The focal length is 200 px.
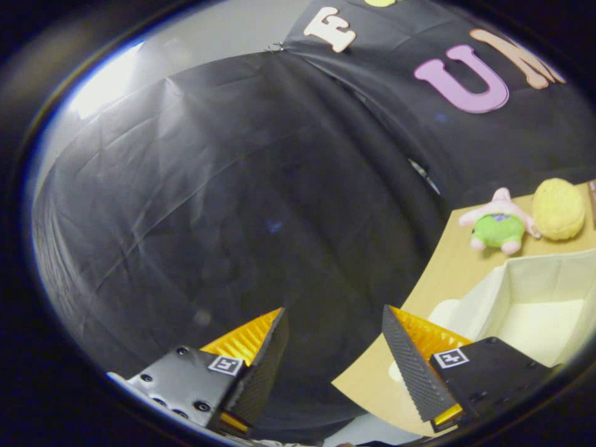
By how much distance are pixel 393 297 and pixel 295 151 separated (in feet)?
2.059

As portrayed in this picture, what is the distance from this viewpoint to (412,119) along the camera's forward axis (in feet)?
2.225

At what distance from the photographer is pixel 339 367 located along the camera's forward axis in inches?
18.26

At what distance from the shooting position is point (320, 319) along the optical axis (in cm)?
49.3

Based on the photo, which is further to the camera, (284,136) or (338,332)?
(284,136)

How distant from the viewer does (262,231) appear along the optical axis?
0.502 m

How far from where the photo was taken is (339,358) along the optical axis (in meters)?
0.473

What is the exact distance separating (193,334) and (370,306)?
20.45 inches

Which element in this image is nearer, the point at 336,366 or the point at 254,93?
the point at 336,366

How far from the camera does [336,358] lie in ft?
1.545

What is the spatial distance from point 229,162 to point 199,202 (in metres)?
0.147

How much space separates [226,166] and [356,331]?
660 millimetres

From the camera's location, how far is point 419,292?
52.3 centimetres

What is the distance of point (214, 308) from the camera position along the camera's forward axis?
1.381 ft

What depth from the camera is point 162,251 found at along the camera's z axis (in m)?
0.419

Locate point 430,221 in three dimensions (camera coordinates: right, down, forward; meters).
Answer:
(0.539, -0.015, 0.710)

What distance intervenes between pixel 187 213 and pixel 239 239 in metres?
0.157

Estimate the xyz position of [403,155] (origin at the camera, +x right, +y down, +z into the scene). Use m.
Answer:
(0.432, -0.339, 0.733)

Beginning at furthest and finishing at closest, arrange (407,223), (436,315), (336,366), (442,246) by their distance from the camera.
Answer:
(407,223)
(442,246)
(336,366)
(436,315)

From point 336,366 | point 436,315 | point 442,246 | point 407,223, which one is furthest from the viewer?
point 407,223

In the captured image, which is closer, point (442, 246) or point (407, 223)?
point (442, 246)

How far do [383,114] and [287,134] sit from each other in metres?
0.504

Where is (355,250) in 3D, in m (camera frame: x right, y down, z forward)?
(0.167, 0.091, 0.575)
